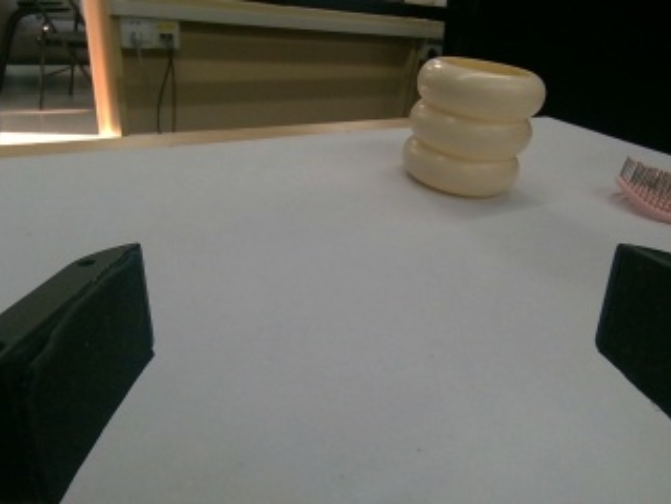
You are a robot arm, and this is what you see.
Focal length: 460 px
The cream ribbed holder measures 98 millimeters across.
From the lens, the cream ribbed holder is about 342 millimeters away.
